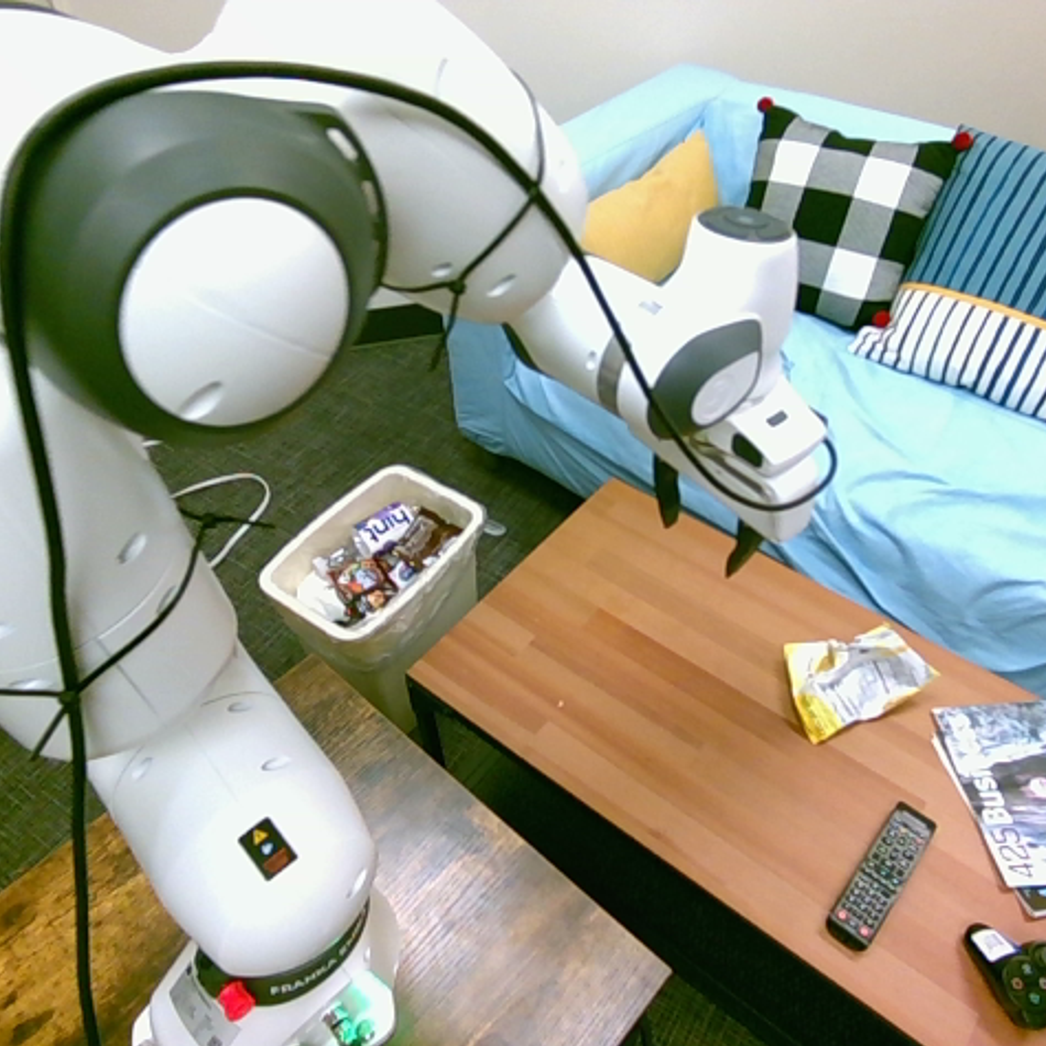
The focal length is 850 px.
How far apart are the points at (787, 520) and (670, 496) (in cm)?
16.4
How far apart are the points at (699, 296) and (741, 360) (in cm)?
5.2
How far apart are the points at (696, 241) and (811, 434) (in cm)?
18.2
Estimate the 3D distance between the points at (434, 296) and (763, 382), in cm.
34.4
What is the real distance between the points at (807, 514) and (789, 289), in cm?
19.3
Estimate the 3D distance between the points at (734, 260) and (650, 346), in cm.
8.4
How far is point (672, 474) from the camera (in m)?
0.821
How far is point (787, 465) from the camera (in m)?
0.668
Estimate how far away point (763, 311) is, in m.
0.606
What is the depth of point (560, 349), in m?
0.619
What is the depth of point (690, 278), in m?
0.582
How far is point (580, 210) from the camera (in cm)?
40.5
